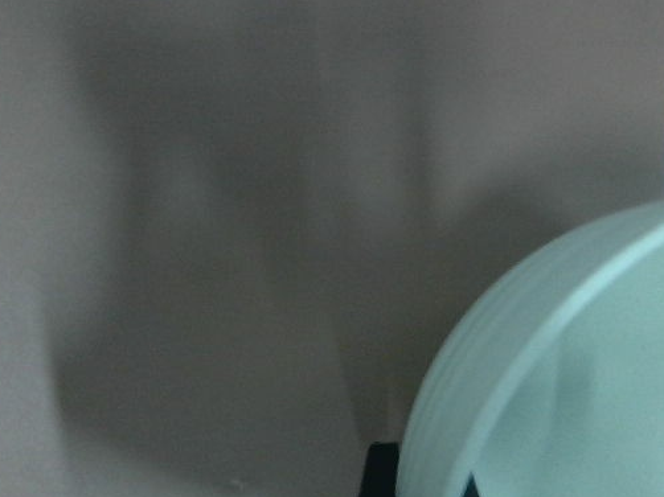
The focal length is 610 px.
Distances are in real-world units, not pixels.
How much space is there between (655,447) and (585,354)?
0.122 feet

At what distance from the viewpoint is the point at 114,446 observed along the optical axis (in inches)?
5.70

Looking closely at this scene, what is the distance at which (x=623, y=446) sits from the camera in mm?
173

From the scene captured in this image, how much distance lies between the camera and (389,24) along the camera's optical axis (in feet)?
0.471

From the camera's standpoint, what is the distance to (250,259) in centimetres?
14.5

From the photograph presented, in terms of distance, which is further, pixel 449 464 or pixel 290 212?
pixel 290 212

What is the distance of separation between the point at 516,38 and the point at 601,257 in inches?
2.39

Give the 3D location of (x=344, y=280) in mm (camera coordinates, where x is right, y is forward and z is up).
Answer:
(3, 150, -8)

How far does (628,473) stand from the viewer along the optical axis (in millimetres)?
173

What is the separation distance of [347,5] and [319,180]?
4.0cm

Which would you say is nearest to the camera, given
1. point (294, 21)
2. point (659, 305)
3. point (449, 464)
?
point (449, 464)

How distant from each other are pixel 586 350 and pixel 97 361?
4.98 inches

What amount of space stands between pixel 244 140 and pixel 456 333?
6.8cm

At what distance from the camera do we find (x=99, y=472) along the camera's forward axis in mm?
145

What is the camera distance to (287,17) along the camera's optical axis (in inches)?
5.45

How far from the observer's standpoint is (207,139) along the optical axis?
0.139m

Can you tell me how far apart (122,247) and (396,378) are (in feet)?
0.242

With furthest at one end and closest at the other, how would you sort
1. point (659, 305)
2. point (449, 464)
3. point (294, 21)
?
point (659, 305) → point (294, 21) → point (449, 464)

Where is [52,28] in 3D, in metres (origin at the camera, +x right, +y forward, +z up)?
(-0.057, 0.129, 0.045)

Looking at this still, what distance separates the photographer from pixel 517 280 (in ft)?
0.470

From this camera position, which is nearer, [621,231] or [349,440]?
[621,231]

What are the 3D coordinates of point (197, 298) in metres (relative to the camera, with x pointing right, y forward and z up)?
(-0.031, 0.143, -0.011)
